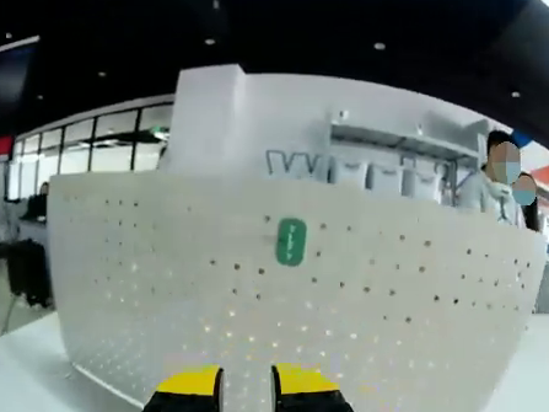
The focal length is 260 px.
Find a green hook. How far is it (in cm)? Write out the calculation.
Pixel: (290, 241)
Opposite edges: (288, 266), (293, 217)
Size in the image = √((293 - 288)² + (266 - 217)²) = 49 px
Physical size ≈ 4.6 cm
Distance = focal length × physical size / size in the image = 260 × 4.6 / 49 = 24.4 cm
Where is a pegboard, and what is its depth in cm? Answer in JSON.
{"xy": [377, 308], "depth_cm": 22.2}
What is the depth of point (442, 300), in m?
0.20
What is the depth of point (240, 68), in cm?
240.6
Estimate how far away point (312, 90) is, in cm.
238.0
